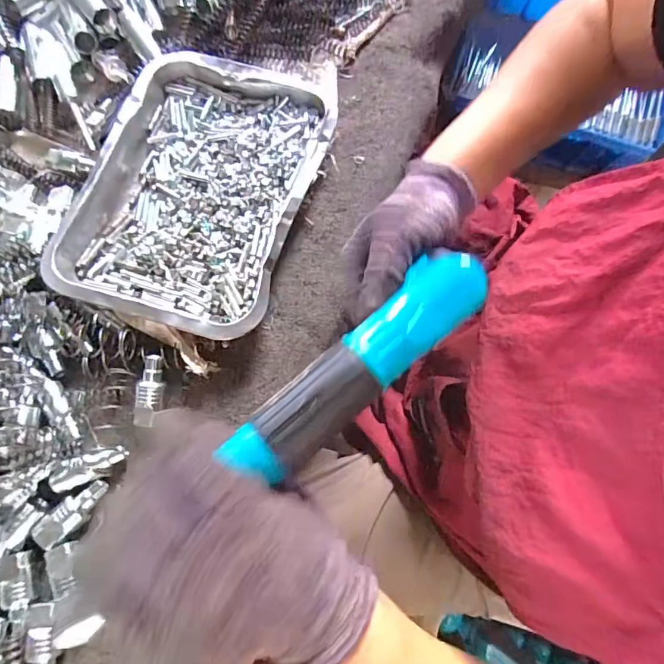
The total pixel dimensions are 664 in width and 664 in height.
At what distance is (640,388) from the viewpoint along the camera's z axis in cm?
19.4

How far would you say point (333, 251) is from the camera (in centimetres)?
39.9

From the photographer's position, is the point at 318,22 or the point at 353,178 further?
the point at 318,22

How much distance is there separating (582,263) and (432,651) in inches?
8.92

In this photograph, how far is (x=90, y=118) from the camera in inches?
17.10

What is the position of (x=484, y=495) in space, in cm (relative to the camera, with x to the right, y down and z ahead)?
(8.5, 9.1, 25.3)

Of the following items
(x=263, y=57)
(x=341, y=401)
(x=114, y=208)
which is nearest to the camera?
(x=341, y=401)

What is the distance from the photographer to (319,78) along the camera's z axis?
45.4 cm

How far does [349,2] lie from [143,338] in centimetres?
40.6

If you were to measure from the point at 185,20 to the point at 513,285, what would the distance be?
43.7cm

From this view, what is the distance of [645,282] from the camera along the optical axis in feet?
0.671

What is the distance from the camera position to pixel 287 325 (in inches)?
14.86

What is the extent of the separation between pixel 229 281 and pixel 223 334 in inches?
2.09

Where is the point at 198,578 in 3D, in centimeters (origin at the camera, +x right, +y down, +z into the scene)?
(-5.2, 9.7, 17.9)

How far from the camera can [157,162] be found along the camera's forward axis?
42.0 centimetres

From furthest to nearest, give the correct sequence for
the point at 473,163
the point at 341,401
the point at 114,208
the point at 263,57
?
the point at 263,57, the point at 114,208, the point at 473,163, the point at 341,401

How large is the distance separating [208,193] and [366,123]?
16.7 cm

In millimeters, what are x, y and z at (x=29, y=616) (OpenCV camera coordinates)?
(-197, 186, 298)

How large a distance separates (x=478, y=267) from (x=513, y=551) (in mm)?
146

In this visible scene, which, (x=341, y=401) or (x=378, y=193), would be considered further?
(x=378, y=193)

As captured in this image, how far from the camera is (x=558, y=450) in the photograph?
230mm

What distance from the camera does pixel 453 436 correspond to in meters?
0.405

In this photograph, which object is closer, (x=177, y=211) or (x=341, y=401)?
(x=341, y=401)
